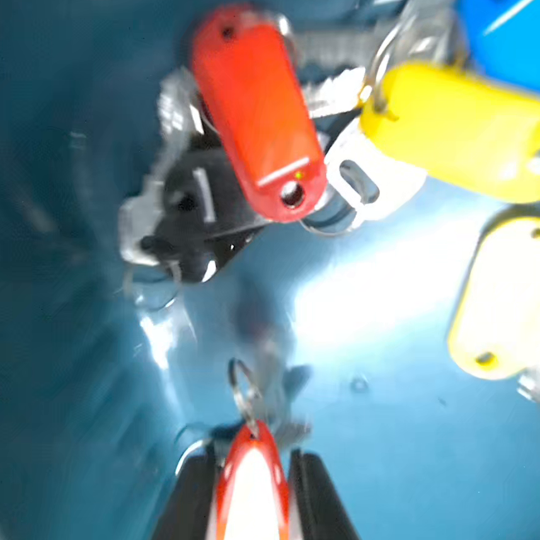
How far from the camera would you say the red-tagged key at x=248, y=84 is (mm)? 88 mm
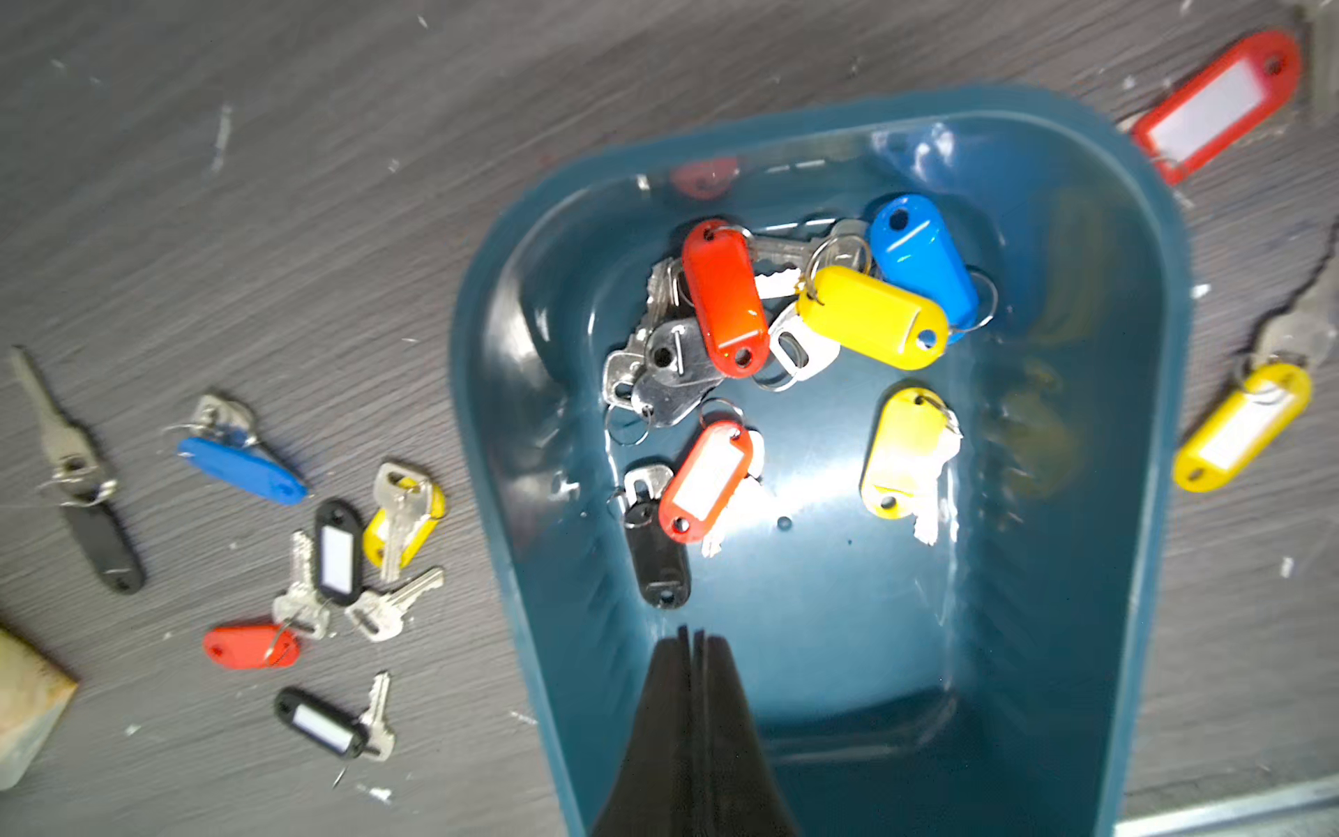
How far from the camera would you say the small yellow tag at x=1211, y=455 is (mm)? 162 mm
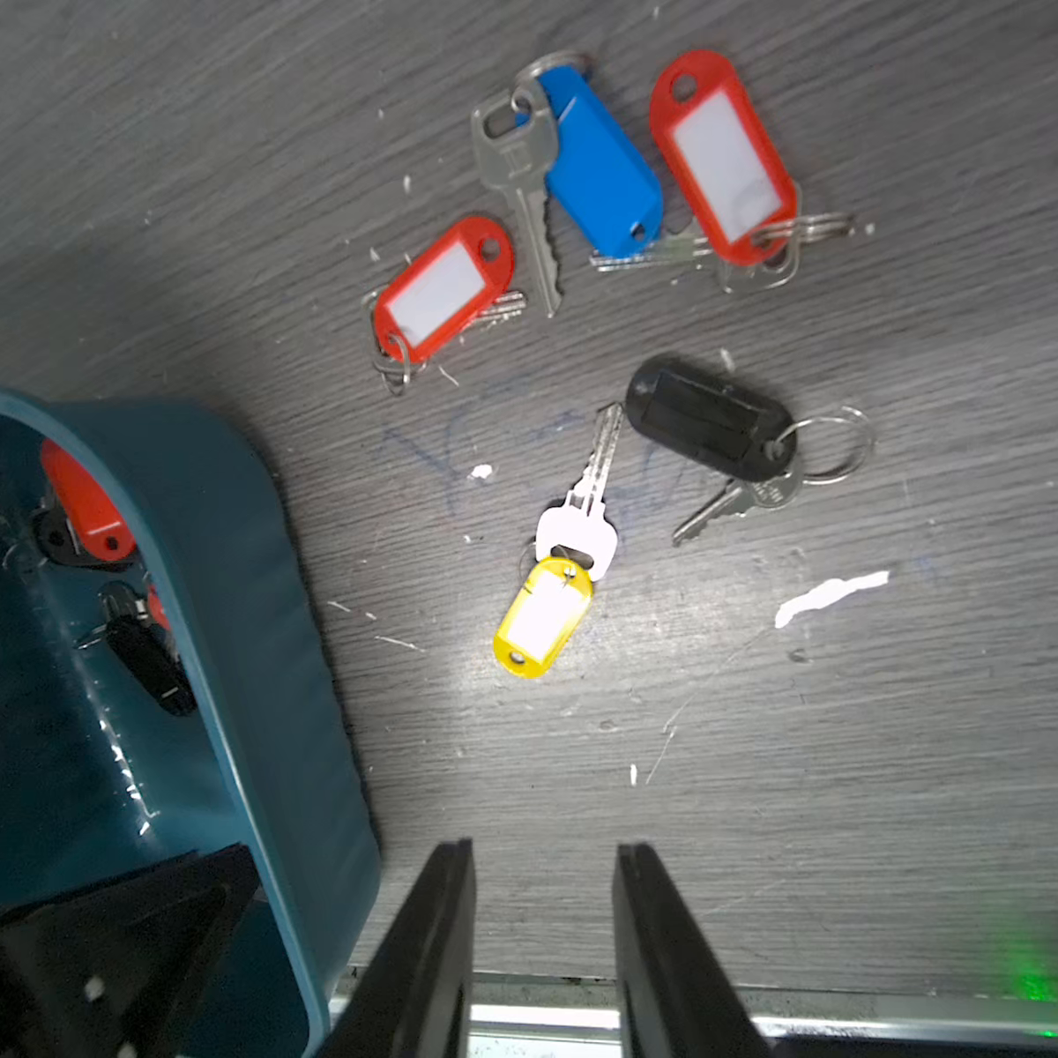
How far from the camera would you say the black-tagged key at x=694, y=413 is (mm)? 167 mm
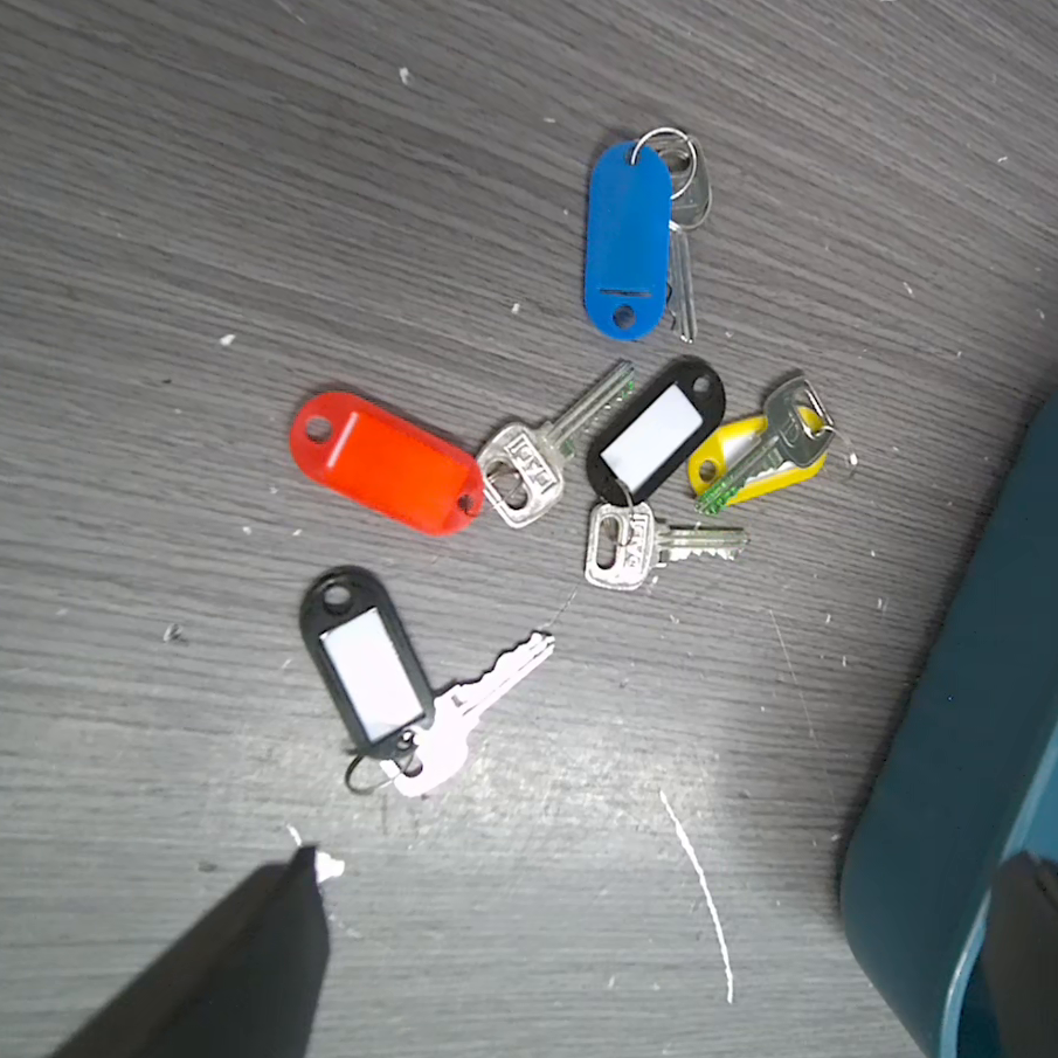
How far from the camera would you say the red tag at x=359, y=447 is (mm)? 193 mm
